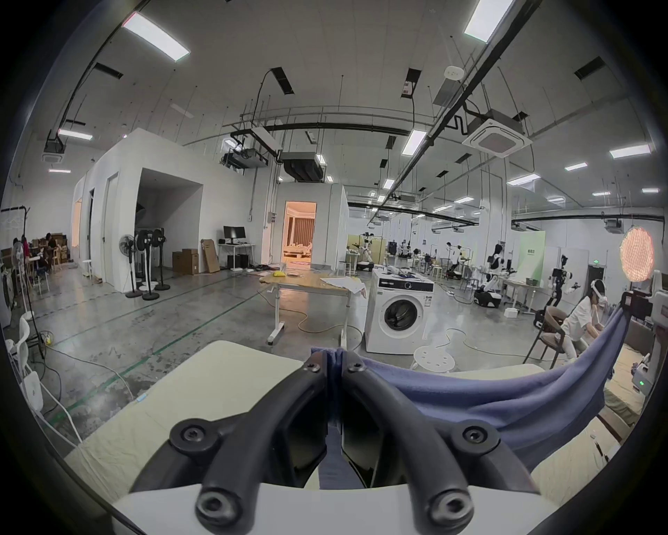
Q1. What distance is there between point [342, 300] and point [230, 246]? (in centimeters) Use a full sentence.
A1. The distance of point [342, 300] from point [230, 246] is about 375.6 cm.

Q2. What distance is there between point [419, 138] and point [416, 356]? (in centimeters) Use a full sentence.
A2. The distance of point [419, 138] from point [416, 356] is about 397.3 cm.

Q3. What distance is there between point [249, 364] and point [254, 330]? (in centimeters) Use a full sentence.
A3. The distance of point [249, 364] from point [254, 330] is about 153.9 cm.

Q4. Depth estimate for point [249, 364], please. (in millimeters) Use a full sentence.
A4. Measured from the camera, point [249, 364] is 779 mm away.

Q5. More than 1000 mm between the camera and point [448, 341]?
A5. yes

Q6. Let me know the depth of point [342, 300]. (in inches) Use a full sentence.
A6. From the viewpoint of this photo, point [342, 300] is 152.7 in away.

